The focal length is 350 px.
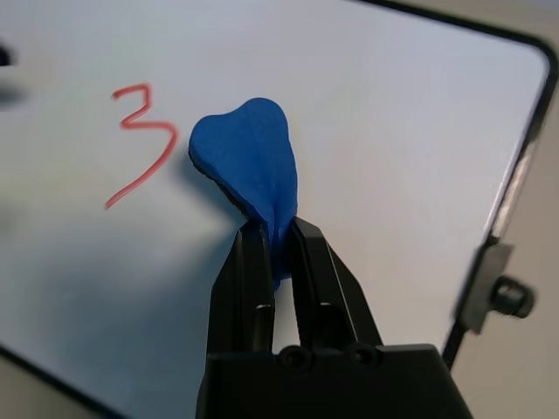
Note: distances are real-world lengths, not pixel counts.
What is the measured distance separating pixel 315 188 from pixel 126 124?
0.382ft

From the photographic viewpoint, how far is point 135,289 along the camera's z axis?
183 millimetres

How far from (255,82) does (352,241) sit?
0.106 metres

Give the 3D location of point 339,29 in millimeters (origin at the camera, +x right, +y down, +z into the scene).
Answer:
(38, -107, 203)

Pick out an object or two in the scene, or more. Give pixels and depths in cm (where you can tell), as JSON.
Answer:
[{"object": "eraser", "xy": [249, 161], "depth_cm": 14.1}, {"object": "small black knob", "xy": [510, 297]}]

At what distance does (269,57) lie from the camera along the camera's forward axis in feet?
0.661

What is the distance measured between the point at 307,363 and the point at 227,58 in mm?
184

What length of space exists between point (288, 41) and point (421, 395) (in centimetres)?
19.5

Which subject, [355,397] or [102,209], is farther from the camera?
[102,209]

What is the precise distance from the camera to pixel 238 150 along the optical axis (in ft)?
0.467

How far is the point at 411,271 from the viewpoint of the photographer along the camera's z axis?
0.175m

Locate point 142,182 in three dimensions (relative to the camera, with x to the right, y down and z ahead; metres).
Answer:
(-0.074, -0.015, 0.193)

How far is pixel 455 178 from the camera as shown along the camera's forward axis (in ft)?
0.598

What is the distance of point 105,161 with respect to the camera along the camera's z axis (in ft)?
0.647

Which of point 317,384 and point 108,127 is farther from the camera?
point 108,127

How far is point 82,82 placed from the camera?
8.16 inches

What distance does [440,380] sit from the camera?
0.213 ft
